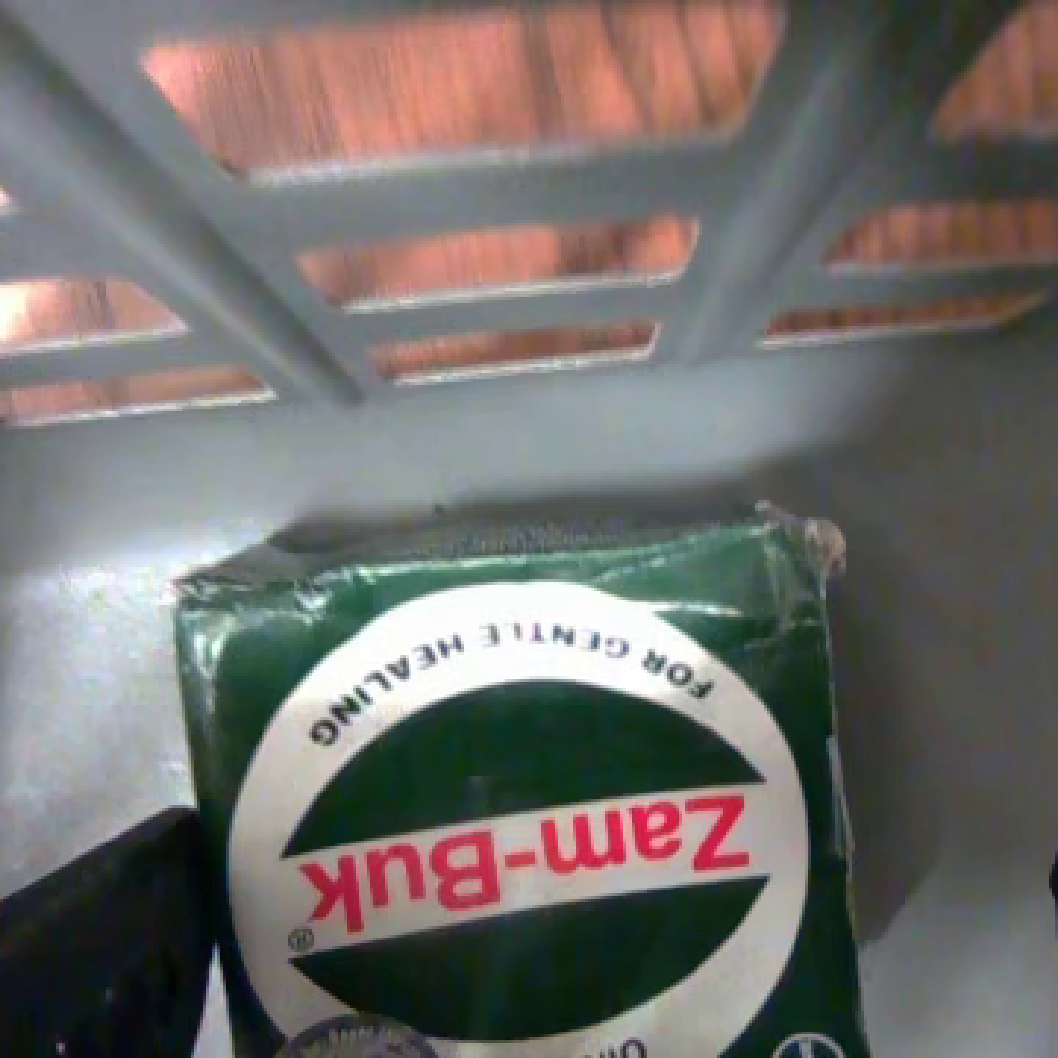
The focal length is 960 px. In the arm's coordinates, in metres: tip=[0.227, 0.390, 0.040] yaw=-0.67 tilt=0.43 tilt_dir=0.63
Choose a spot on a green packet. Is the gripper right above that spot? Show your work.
Green packet: at (462, 768)
Going straight down, the gripper lands at: (620, 867)
Offset right in the picture ≈ -0.016 m
Offset up in the picture ≈ 0.012 m
Picture right, in the arm's axes = (cos(yaw), sin(yaw)) = (cos(-0.67), sin(-0.67)) = (0.784, -0.621)
Picture up, in the arm's axes = (-sin(yaw), cos(yaw)) = (0.621, 0.784)
Move = offset right × picture right + offset up × picture up = -0.016 × (0.784, -0.621) + 0.012 × (0.621, 0.784) = (-0.005, 0.019) m
Goal = tip + move = (0.227, 0.390) + (-0.005, 0.019) = (0.222, 0.409) m
Distance to move = √((-0.005)² + 0.019²) = 0.01965 m
Lined up (within 0.02 m)? 0.01965 < 0.02, so yes
